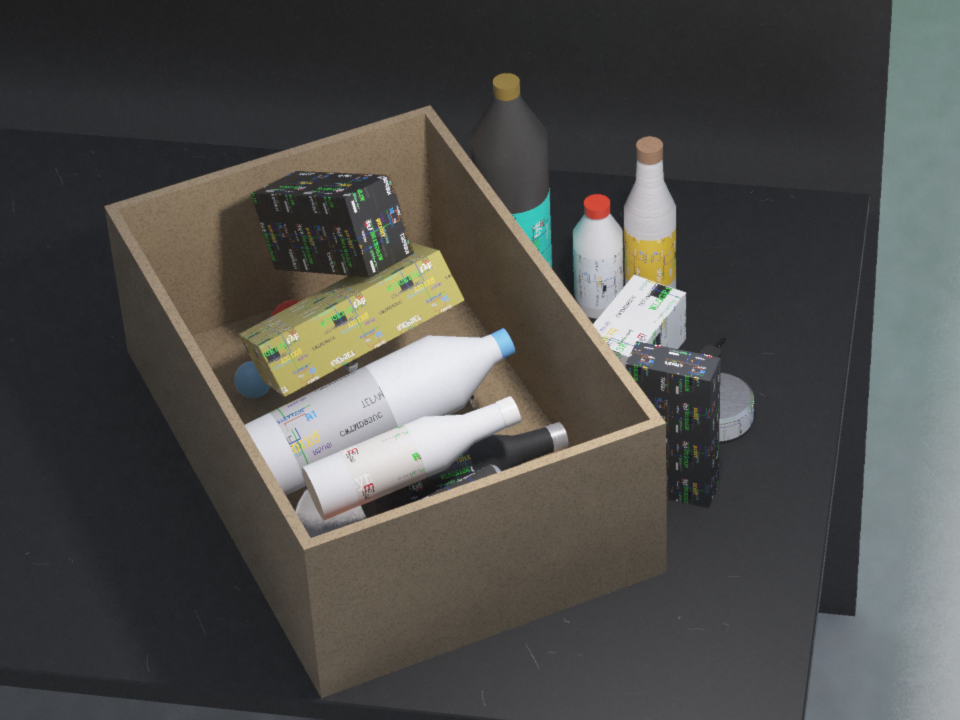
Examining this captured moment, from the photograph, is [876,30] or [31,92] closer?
[876,30]

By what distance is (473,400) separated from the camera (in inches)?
135.93

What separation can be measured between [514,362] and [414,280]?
259 millimetres

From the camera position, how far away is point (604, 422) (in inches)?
127.66

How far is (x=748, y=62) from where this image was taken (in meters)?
3.701

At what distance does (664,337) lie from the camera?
11.338 ft

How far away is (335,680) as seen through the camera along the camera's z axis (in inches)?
123.04

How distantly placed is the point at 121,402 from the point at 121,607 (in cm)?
32.4

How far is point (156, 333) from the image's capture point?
3345mm

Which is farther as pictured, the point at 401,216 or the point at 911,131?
the point at 911,131

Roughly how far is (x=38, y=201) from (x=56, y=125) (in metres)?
0.232

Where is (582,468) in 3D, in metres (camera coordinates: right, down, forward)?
(0.104, 0.111, 3.085)

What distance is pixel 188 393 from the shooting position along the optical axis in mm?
3282

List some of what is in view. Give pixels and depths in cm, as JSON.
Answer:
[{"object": "bottle", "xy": [597, 257], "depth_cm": 348.9}]

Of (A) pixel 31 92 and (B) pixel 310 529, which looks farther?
(A) pixel 31 92

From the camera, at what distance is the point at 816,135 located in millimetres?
3758

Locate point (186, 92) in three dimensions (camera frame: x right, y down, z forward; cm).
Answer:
(-37.7, -34.3, 388.7)

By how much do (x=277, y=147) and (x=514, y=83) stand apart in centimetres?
62.0
